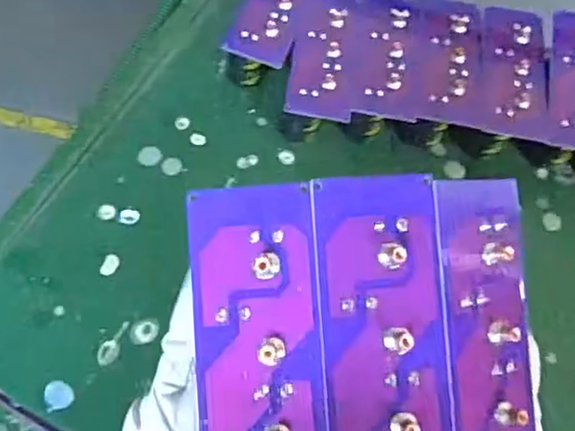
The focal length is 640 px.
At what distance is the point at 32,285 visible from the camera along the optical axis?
0.486 meters

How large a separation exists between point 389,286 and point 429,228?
0.031 metres

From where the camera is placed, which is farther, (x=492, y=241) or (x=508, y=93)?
(x=508, y=93)

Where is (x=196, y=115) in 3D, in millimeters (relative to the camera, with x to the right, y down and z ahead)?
(-84, -92, 584)

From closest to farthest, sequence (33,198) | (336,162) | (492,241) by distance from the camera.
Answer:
(492,241)
(33,198)
(336,162)

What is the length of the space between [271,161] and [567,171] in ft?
0.860

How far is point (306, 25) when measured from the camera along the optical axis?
57.5 cm

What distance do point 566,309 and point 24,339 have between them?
42.4cm

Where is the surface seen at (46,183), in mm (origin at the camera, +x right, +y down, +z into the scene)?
(-207, -27, 532)

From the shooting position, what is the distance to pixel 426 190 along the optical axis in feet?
0.925

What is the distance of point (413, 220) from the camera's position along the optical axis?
0.919 feet

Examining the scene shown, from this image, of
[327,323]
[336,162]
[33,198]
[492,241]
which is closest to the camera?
[327,323]

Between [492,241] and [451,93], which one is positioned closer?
[492,241]

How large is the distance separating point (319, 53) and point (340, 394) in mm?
362

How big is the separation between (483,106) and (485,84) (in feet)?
0.078

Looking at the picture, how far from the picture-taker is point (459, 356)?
11.23 inches

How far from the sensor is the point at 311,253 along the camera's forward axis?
10.62 inches

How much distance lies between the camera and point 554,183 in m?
0.594

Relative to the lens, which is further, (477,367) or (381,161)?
(381,161)

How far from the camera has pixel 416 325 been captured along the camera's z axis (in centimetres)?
27.9

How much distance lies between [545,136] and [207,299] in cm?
37.9

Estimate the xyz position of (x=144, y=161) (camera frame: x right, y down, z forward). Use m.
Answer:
(-0.126, -0.047, 0.556)

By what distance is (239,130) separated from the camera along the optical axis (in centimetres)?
58.2
